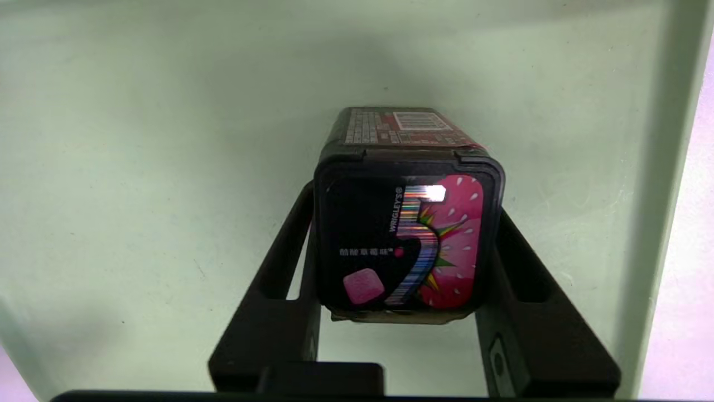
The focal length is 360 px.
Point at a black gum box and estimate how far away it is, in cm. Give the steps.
Location: (410, 179)
Edges: (315, 213), (498, 217)
Apparent size = √((498 - 315)² + (217 - 213)²) = 183 px
Actual size ≈ 4.6 cm
Depth = focal length × actual size / apparent size = 360 × 4.6 / 183 = 9.0 cm
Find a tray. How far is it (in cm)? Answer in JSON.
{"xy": [174, 98], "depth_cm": 16.5}
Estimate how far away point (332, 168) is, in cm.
8.7
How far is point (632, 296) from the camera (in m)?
0.163
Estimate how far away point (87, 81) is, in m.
0.170
